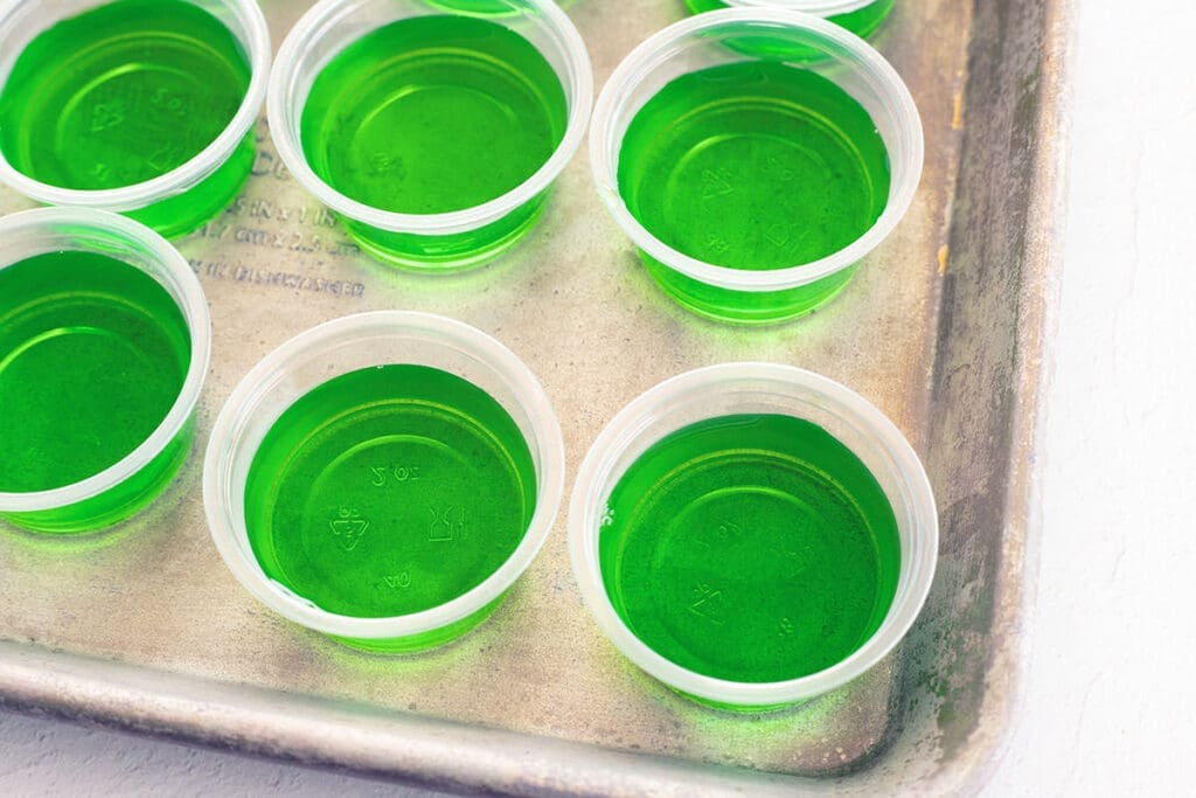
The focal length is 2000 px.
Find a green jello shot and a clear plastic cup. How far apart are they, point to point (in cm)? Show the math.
Green jello shot: at (752, 535), depth ≈ 34.1 cm
Clear plastic cup: at (728, 402), depth ≈ 34.5 cm
Gap across the image ≈ 2.3 cm
Depth gap = 34.5 - 34.1 = 0.4 cm
Distance = sqrt(gap across the image^2 + depth gap^2) = sqrt(2.3^2 + 0.4^2) = 2.3 cm
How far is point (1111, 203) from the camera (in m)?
0.39
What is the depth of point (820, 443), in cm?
34.4
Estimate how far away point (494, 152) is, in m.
0.36
